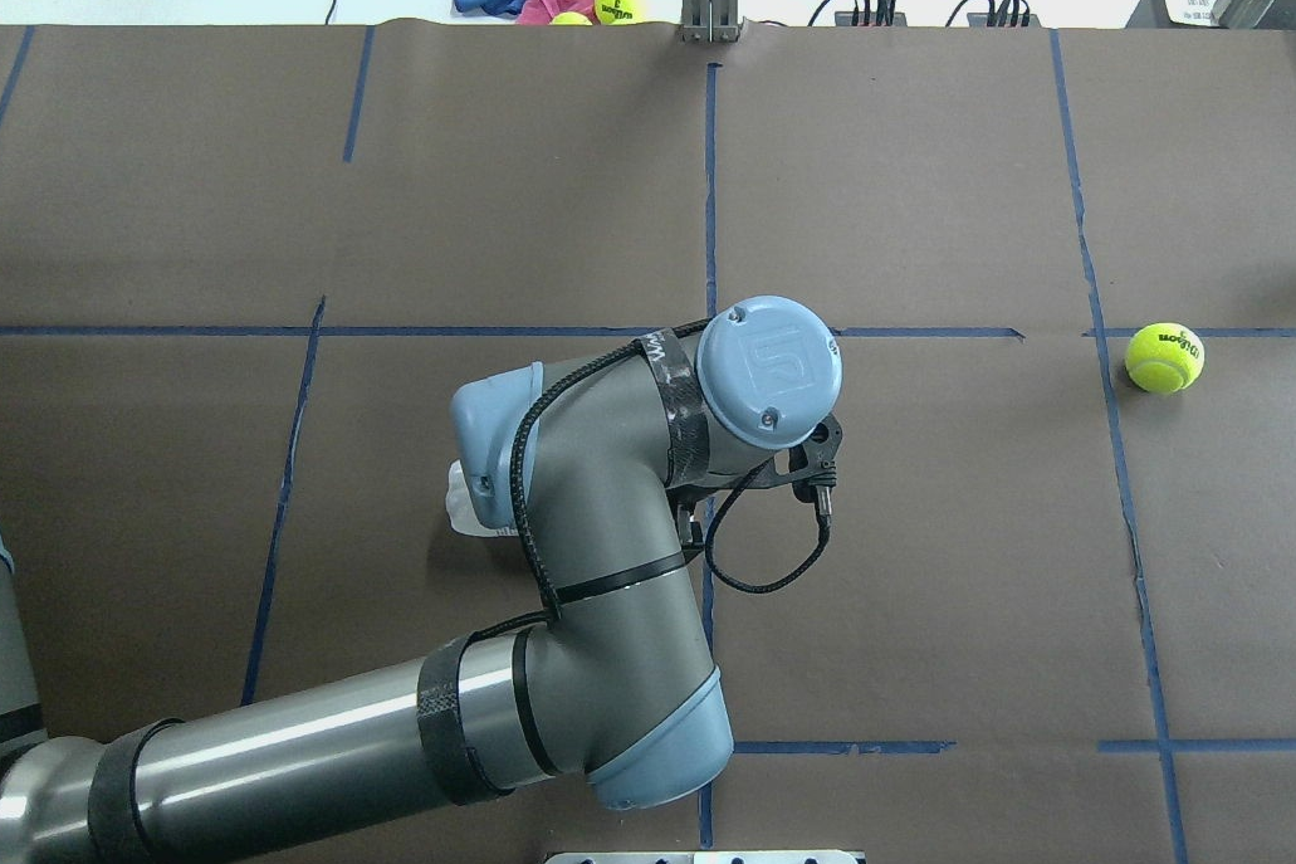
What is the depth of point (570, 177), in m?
0.968
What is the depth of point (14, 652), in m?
0.485
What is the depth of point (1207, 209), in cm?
95.2
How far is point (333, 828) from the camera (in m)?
0.429
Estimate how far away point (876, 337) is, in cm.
89.5
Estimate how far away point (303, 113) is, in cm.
98.4
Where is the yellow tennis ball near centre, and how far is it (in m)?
(1165, 359), 0.825 m
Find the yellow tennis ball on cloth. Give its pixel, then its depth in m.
(614, 4), 1.118 m
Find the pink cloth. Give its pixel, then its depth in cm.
(543, 3), 116.0 cm
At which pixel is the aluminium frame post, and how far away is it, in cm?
(709, 13), 99.0 cm
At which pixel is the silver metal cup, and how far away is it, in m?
(1238, 6), 1.079 m
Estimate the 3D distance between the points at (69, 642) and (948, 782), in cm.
78.1
